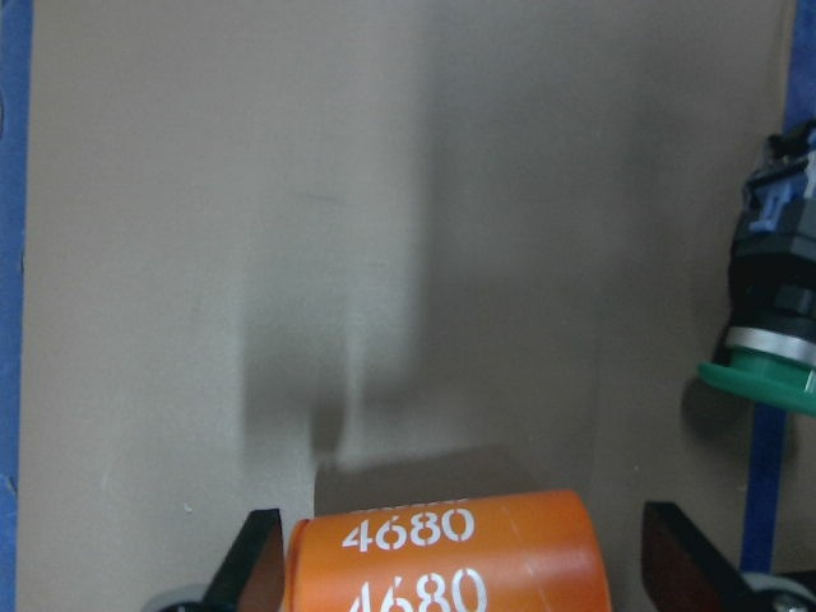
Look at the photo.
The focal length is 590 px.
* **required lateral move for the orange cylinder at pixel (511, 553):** Right
